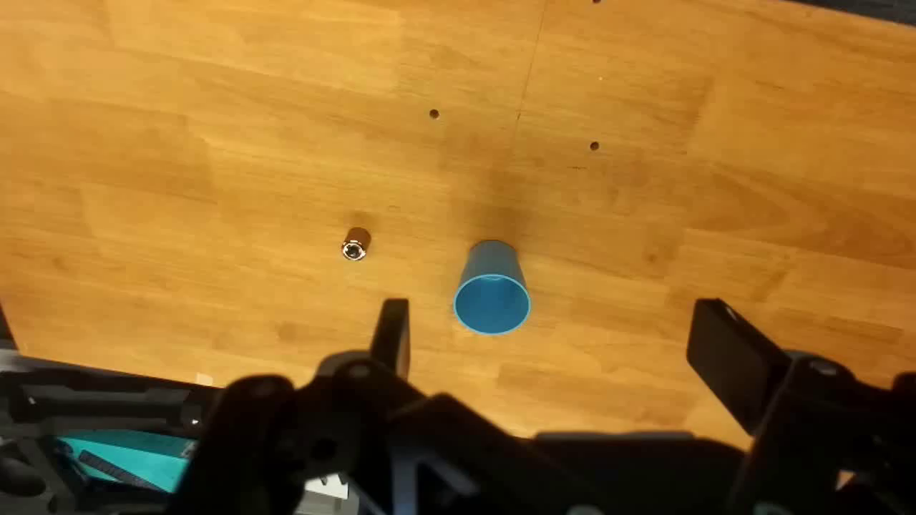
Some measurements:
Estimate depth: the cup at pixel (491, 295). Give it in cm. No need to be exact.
Around 57 centimeters.

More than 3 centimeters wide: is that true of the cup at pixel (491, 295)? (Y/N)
Y.

